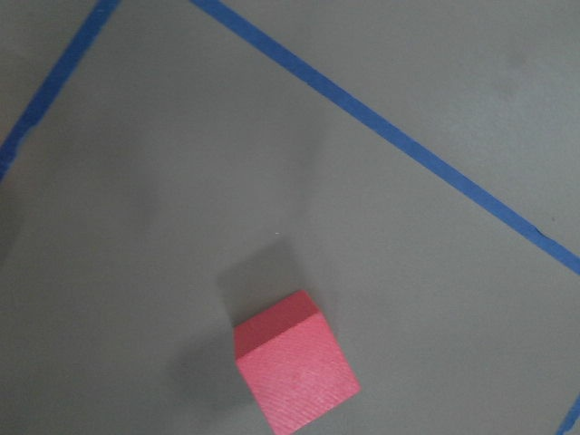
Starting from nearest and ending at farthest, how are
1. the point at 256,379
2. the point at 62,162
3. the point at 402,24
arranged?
the point at 256,379 → the point at 62,162 → the point at 402,24

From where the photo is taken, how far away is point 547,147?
275 mm

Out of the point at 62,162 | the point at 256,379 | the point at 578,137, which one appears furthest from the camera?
the point at 578,137

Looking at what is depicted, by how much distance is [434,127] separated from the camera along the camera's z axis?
26.6 cm

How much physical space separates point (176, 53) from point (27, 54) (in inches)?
3.06

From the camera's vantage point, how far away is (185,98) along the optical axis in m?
0.242

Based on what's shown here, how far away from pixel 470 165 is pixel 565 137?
0.068 metres

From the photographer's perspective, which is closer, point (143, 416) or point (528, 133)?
point (143, 416)

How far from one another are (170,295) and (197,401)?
0.065 m

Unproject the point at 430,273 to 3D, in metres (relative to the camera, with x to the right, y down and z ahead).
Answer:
(0.091, 0.035, 0.272)

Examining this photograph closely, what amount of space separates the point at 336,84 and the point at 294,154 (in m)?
0.049

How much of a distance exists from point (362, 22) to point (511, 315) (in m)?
0.210

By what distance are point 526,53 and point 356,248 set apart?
0.166m

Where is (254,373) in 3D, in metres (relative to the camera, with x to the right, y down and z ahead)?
(-0.018, 0.077, 0.208)

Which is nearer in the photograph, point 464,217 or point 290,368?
point 290,368

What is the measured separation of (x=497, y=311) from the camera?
0.274 m

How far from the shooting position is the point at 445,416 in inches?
10.79

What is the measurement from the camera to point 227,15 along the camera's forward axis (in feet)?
0.789

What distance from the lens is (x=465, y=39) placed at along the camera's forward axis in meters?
0.263

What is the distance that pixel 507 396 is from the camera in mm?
279

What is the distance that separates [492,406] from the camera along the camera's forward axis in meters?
0.278

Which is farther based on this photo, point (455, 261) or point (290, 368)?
point (455, 261)

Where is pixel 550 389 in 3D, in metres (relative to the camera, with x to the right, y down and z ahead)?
(0.176, 0.115, 0.283)
